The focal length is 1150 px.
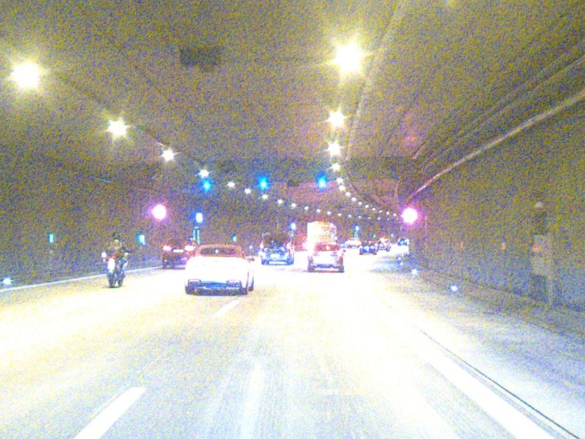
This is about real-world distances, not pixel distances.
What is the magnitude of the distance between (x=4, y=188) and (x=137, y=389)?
29449 millimetres

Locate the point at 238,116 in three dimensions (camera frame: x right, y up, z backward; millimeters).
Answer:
(-1609, 2909, -34310)

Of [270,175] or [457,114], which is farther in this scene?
[270,175]

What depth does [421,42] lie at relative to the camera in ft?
71.9

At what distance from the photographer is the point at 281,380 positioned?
12.8m

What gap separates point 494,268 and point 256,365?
20721mm

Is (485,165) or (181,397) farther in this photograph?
(485,165)

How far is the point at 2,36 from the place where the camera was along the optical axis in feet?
66.2

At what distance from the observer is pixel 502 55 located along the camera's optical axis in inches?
945

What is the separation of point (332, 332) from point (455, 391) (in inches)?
303

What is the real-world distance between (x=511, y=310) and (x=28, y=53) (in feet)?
37.7

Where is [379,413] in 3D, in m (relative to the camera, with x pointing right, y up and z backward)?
(0.80, -1.68, -10.46)

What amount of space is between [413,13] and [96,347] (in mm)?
7463

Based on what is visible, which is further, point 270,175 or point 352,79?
point 270,175

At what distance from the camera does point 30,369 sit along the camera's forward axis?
1359 centimetres

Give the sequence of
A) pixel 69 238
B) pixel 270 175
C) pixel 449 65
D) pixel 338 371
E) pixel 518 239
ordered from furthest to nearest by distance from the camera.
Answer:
pixel 270 175 → pixel 69 238 → pixel 518 239 → pixel 449 65 → pixel 338 371

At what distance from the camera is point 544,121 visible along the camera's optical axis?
25.2m

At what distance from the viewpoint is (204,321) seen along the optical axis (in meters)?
22.0

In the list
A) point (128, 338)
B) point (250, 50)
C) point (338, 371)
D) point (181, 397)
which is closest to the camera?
point (181, 397)

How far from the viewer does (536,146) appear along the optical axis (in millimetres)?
27149

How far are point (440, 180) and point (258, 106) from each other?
18.6 metres

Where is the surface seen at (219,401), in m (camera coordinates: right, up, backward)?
(-0.72, -1.71, -11.25)

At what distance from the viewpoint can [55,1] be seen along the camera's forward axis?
17530 millimetres
